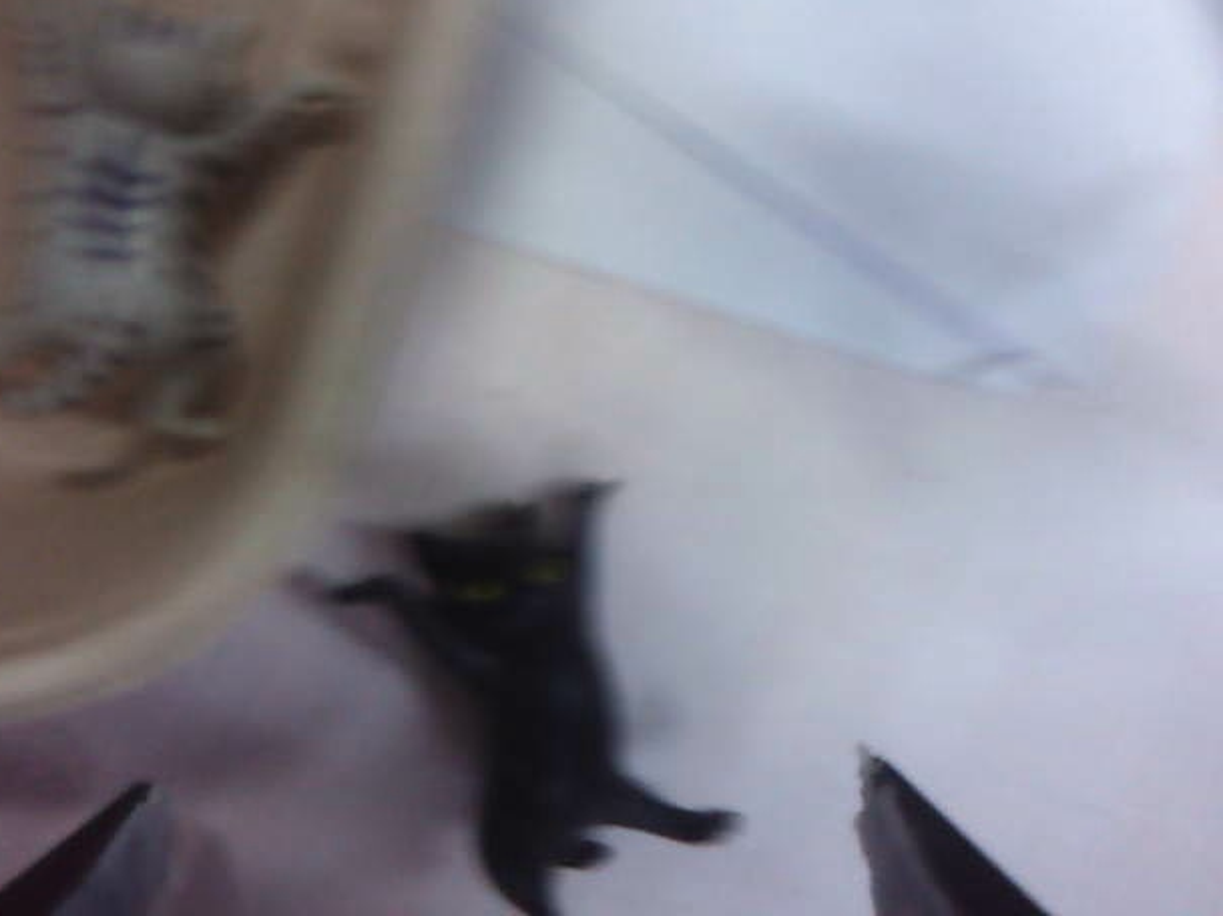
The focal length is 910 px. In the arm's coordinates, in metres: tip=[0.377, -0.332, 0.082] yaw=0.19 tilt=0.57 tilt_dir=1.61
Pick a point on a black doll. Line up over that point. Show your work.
Black doll: pixel (521, 657)
Where the gripper would land: (507, 718)
Error right in the picture ≈ 0.002 m
Error up in the picture ≈ 0.009 m
Picture right, in the arm's axes = (cos(yaw), sin(yaw)) = (cos(0.19), sin(0.19)) = (0.982, 0.189)
Picture up, in the arm's axes = (-sin(yaw), cos(yaw)) = (-0.189, 0.982)
Move = error right * picture right + error up * picture up = 0.002 * (0.982, 0.189) + 0.009 * (-0.189, 0.982) = (0.000, 0.009) m
New position = tip + move = (0.377, -0.332) + (0.000, 0.009) = (0.377, -0.323) m
Length of the move = sqrt(0.000^2 + 0.009^2) = 0.009 m
Lined up already (within 0.02 m)? 0.009 < 0.02, so yes
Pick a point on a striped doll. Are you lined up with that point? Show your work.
Striped doll: pixel (127, 252)
Where the gripper would land: (507, 718)
Error right in the picture ≈ -0.049 m
Error up in the picture ≈ 0.061 m
Picture right, in the arm's axes = (cos(yaw), sin(yaw)) = (cos(0.19), sin(0.19)) = (0.982, 0.189)
Picture up, in the arm's axes = (-sin(yaw), cos(yaw)) = (-0.189, 0.982)
Move = error right * picture right + error up * picture up = -0.049 * (0.982, 0.189) + 0.061 * (-0.189, 0.982) = (-0.060, 0.051) m
New position = tip + move = (0.377, -0.332) + (-0.060, 0.051) = (0.317, -0.281) m
Length of the move = sqrt((-0.060)^2 + 0.051^2) = 0.079 m
Lined up (within 0.02 m)? 0.079 >= 0.02, so no
